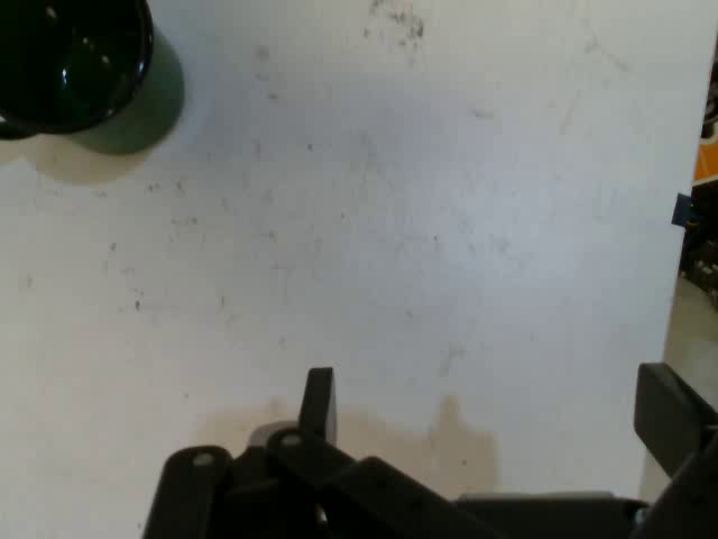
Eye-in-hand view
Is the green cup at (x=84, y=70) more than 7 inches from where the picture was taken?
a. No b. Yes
b
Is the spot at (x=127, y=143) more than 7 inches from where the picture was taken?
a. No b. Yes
b
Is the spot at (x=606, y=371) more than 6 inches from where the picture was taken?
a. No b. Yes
b
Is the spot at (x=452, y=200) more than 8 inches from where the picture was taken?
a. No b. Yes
b
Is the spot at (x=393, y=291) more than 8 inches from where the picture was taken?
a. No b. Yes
b
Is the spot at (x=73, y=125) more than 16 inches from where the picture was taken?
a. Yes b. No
b
